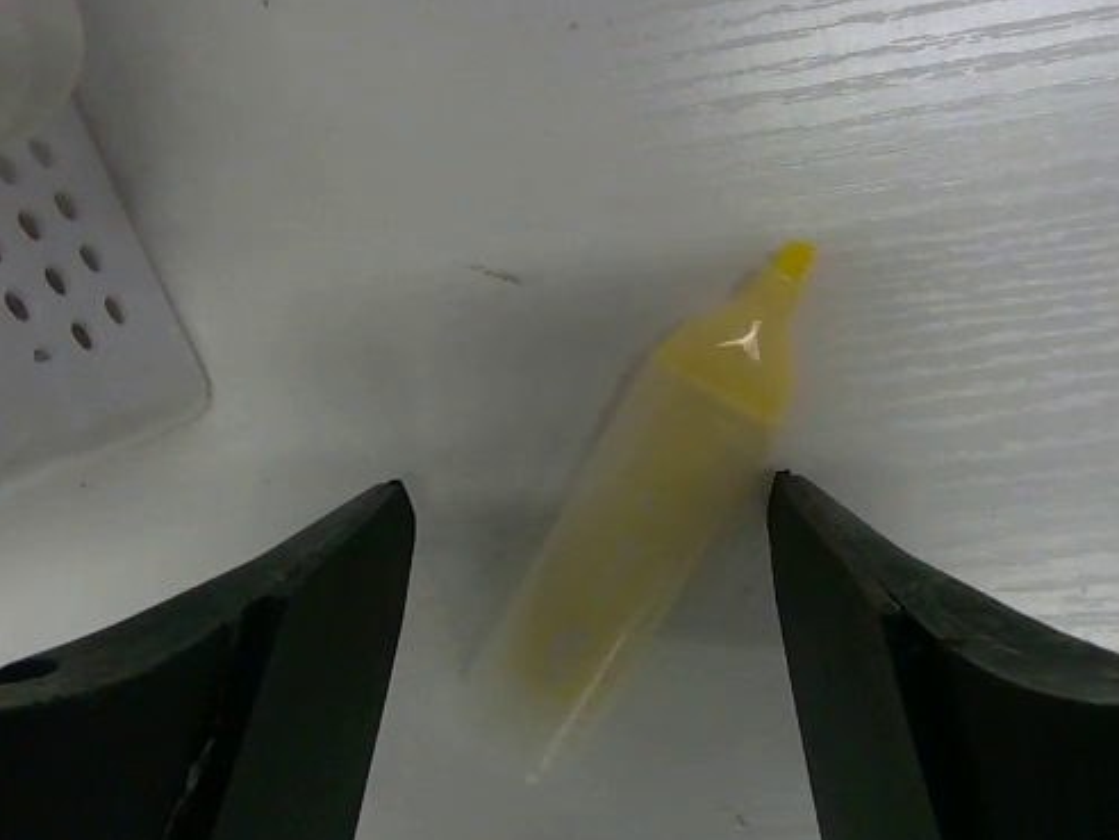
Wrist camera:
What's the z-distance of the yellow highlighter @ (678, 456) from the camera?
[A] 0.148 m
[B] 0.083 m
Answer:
[A]
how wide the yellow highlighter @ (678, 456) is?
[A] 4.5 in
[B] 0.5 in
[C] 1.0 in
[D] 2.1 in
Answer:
[C]
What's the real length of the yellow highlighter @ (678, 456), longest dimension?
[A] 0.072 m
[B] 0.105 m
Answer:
[B]
